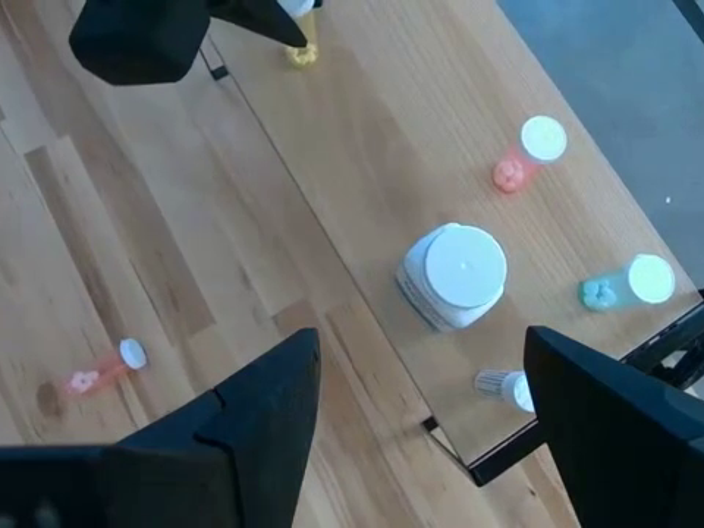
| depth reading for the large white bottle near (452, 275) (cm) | 21.6 |
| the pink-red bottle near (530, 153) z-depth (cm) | 25.7 |
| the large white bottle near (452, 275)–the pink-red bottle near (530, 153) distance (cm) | 9.4 |
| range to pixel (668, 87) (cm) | 145.5 |
